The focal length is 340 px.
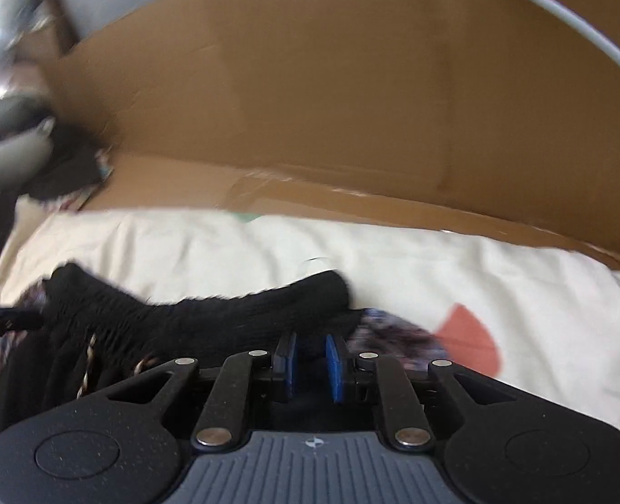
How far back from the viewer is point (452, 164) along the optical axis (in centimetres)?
22.8

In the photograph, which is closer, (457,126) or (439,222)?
(457,126)

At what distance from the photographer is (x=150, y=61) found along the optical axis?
30.9 centimetres

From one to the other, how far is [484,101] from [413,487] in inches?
8.30

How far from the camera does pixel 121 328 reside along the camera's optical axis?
19.1 cm

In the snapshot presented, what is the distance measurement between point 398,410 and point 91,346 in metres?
0.20

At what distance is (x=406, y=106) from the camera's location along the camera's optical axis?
0.21 metres

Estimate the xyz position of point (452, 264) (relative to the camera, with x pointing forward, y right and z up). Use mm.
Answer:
(201, 90, -8)

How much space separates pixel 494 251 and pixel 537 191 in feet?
0.20

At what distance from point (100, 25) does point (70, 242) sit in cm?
29.8

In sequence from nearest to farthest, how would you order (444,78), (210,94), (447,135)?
(444,78), (447,135), (210,94)

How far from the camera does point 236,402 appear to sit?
67mm

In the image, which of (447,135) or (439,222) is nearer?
(447,135)

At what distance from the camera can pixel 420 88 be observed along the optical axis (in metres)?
0.20

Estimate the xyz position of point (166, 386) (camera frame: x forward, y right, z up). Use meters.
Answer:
(0.071, -0.035, -0.032)

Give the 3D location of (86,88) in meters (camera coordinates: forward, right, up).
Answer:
(0.401, -0.353, 0.258)

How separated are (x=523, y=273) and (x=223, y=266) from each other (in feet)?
0.68

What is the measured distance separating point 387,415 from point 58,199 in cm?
51.8

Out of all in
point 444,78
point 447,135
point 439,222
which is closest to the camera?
point 444,78

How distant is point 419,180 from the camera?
0.26 meters

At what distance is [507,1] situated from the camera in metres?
0.12

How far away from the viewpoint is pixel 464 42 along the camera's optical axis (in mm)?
155
